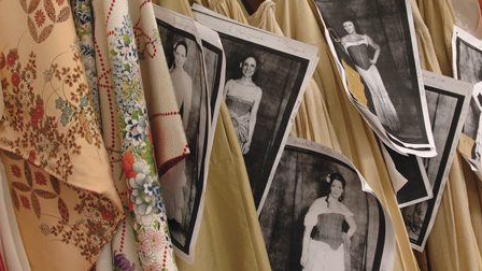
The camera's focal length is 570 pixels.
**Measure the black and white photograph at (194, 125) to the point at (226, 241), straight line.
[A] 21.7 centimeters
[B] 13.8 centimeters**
[B] 13.8 centimeters

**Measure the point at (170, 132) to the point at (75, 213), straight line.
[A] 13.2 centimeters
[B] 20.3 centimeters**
[A] 13.2 centimeters

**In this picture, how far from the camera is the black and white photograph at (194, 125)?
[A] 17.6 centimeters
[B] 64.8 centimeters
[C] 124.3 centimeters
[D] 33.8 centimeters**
[B] 64.8 centimeters

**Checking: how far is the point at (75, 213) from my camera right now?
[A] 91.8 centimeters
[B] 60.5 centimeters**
[B] 60.5 centimeters

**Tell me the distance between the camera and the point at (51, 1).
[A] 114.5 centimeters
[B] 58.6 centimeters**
[B] 58.6 centimeters

